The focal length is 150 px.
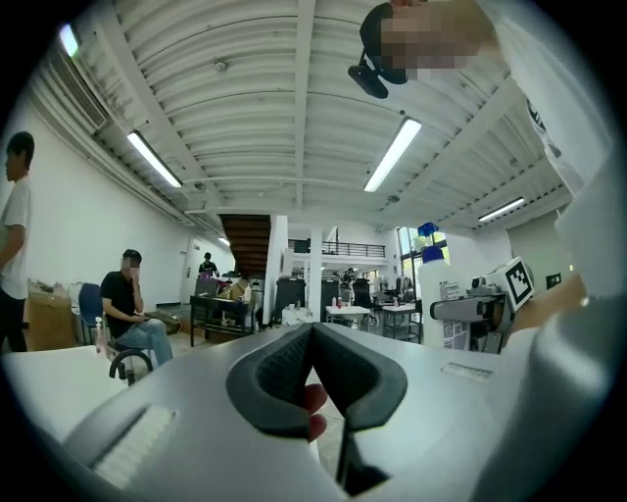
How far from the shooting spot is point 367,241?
4930 millimetres

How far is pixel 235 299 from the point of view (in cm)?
239.5

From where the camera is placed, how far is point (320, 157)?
1.875m

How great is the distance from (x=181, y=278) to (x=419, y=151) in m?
5.867

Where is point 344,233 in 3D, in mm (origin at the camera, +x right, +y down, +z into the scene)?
(1066, -557, 5011)

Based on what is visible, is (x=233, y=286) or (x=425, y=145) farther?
(x=233, y=286)

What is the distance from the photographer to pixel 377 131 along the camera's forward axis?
138.8cm

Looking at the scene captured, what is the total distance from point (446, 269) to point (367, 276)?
5.201 m

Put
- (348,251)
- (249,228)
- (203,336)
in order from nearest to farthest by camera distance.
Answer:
(203,336)
(249,228)
(348,251)

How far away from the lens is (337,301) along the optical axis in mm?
2754

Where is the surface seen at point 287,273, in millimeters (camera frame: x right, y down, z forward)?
(-733, 657, 4153)

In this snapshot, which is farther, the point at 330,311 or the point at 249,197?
the point at 249,197

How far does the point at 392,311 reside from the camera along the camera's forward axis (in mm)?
2354

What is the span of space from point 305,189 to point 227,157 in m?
1.413

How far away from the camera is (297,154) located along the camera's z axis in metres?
1.639

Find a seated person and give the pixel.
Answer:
(128,309)

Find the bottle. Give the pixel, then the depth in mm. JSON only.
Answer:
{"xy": [438, 289], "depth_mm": 176}

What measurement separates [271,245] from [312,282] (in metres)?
1.162

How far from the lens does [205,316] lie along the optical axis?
229.9cm
